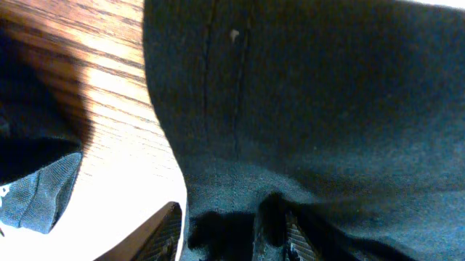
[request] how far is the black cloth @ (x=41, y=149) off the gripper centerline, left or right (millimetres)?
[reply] Left: 62 millimetres.
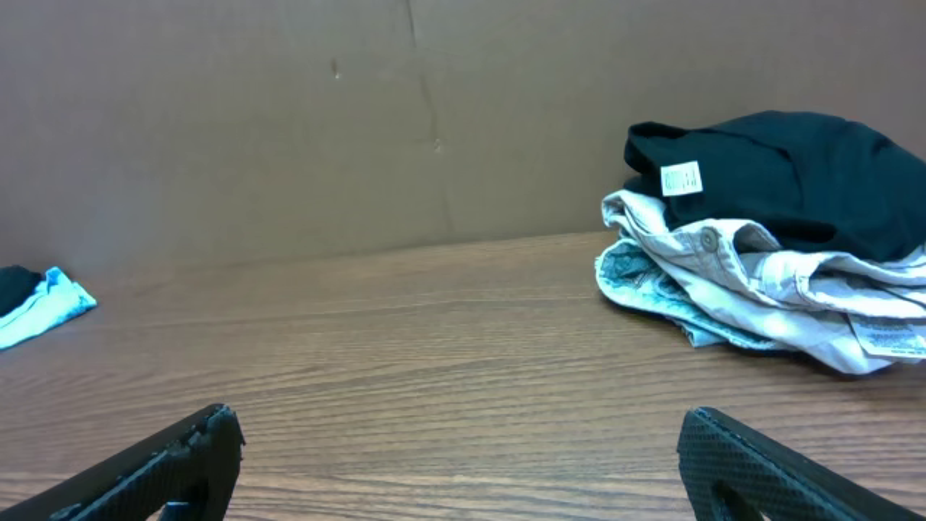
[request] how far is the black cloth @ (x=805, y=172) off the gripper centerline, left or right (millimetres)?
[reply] Right: 292 millimetres.
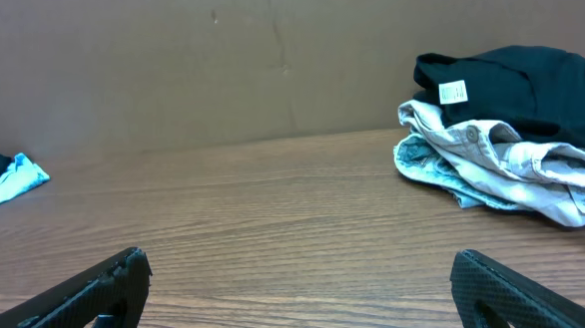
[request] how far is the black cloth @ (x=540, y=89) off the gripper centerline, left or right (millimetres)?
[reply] Right: 293 millimetres.
